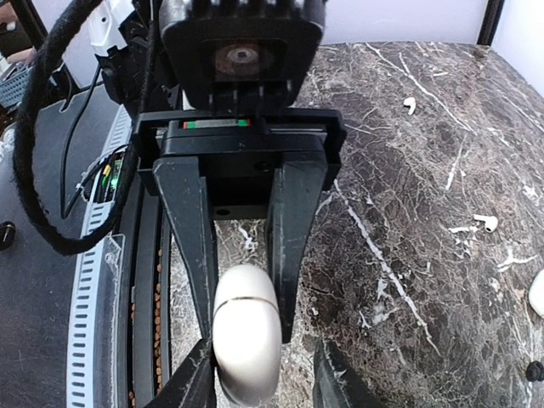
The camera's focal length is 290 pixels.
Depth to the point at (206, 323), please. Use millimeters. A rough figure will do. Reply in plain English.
In camera coordinates, the point at (206, 323) has a depth of 104 millimeters.
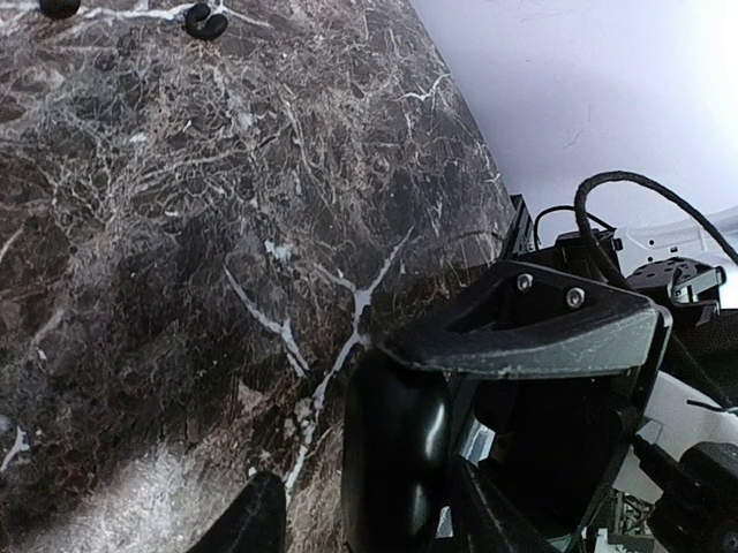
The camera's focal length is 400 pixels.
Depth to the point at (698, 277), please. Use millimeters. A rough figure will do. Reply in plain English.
In camera coordinates, the point at (698, 277) has a depth of 189 millimeters.
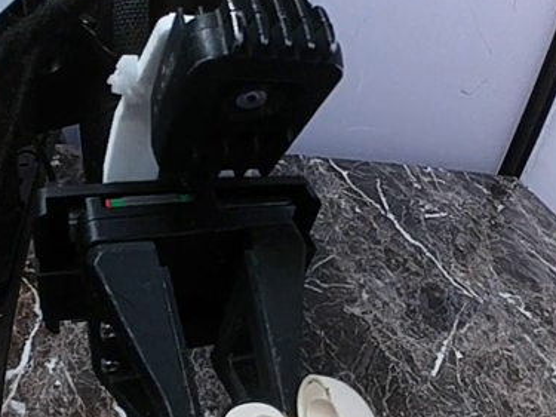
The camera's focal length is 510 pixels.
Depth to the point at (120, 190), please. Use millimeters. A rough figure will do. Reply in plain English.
In camera coordinates, the point at (120, 190) has a depth of 156 millimeters.
